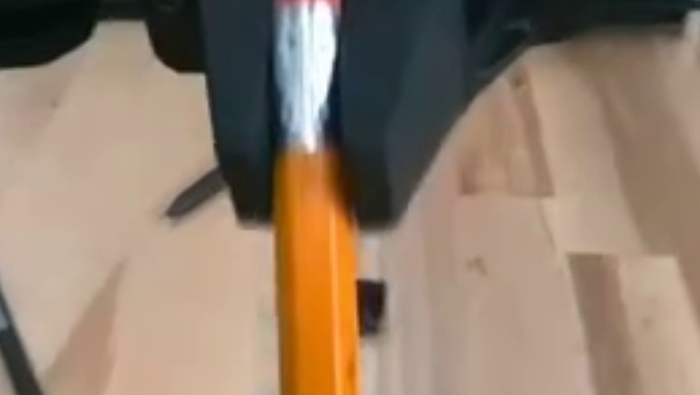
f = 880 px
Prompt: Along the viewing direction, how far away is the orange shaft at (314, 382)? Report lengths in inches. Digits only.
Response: 3.4

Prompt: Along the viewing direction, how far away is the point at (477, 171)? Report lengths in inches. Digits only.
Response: 17.2

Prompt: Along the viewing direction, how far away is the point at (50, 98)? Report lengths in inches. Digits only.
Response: 19.4

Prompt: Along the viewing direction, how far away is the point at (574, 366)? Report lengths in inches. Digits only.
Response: 13.2

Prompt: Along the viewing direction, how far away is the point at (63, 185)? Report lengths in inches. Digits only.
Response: 16.7

